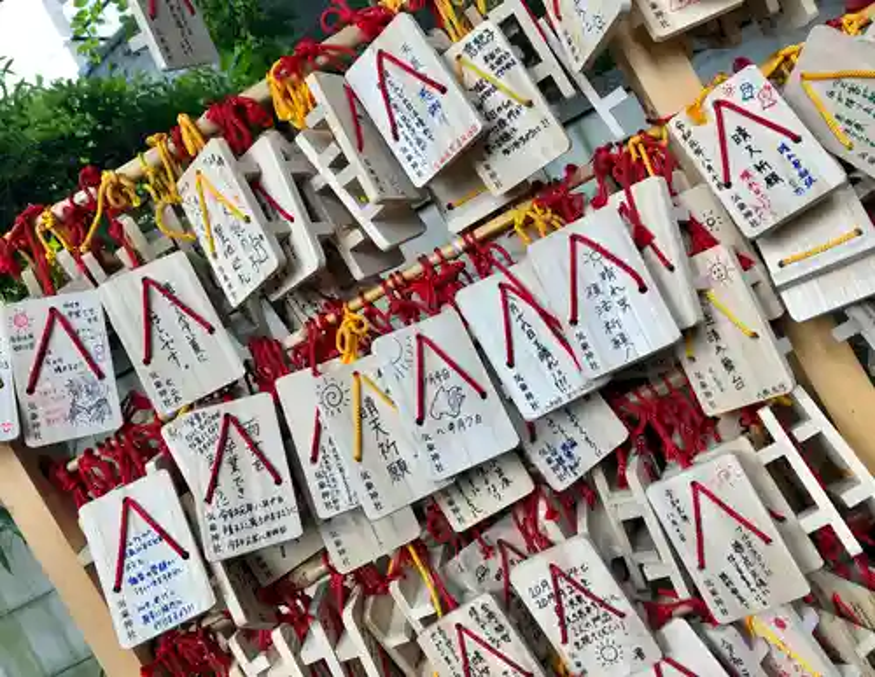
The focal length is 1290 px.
<question>How wide do my fingers need to spread to hold the wooden ema plaque at x=756, y=153 in metres? Return JSON.</question>
<answer>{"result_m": 0.066}</answer>
<question>How far away from the viewer does the wooden ema plaque at x=756, y=153 sit in metres? Return JSON.</question>
<answer>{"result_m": 0.775}</answer>
